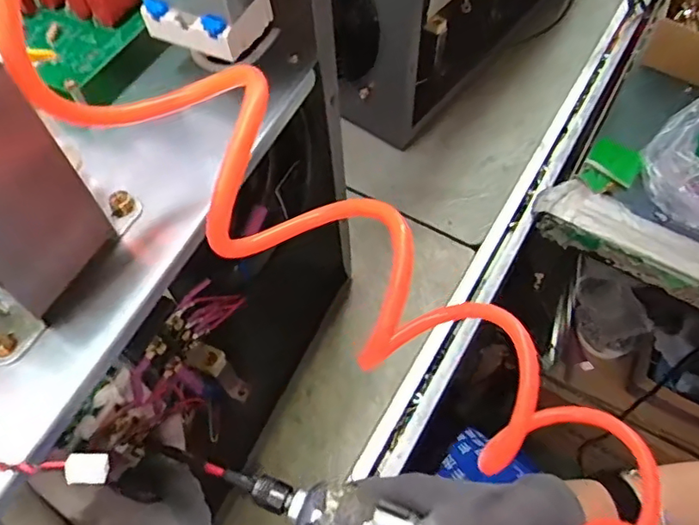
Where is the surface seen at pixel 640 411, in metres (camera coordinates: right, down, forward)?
(0.475, 0.243, 0.853)

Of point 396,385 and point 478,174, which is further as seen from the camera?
point 478,174

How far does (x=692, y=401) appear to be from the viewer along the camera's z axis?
0.799 metres

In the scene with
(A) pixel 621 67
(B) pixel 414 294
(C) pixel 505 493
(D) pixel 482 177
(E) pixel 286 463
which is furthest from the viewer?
(A) pixel 621 67

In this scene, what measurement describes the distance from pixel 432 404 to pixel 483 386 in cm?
47.0

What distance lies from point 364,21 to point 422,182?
197 mm

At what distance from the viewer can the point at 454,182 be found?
67.3 centimetres

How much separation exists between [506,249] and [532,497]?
1.111 feet

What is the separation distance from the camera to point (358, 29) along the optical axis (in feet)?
1.898

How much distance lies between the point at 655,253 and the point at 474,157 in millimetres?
246

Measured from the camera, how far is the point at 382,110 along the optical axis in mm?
657

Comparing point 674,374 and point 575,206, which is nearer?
point 575,206

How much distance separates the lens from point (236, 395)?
52.6 centimetres

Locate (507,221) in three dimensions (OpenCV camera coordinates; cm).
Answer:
(18.6, -4.8, 62.7)

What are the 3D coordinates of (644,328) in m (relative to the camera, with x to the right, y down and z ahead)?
(0.465, 0.104, 0.825)

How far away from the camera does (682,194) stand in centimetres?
56.9

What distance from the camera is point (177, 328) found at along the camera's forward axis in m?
0.369

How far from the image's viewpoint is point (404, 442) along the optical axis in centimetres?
50.8

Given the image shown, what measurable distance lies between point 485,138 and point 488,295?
0.768 ft

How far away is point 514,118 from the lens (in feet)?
2.349

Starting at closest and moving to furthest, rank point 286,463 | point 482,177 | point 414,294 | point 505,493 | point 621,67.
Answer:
point 505,493 < point 286,463 < point 414,294 < point 482,177 < point 621,67

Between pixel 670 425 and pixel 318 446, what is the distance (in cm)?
63.1

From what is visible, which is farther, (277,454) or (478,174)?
(478,174)
